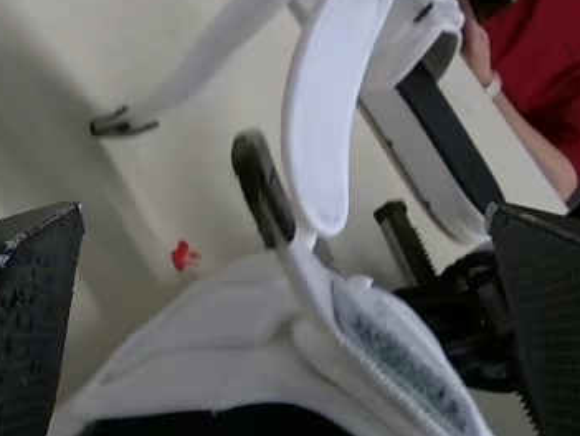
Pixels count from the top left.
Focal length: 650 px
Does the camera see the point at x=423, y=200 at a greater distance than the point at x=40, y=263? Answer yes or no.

yes

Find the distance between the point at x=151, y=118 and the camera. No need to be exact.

The depth is 8 in.

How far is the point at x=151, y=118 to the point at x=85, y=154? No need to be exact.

My estimate is 1 in.

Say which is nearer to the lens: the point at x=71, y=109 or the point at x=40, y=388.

I'd say the point at x=40, y=388.

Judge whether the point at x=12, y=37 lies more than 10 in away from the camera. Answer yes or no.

no

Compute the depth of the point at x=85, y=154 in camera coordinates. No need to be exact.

9 in from the camera.

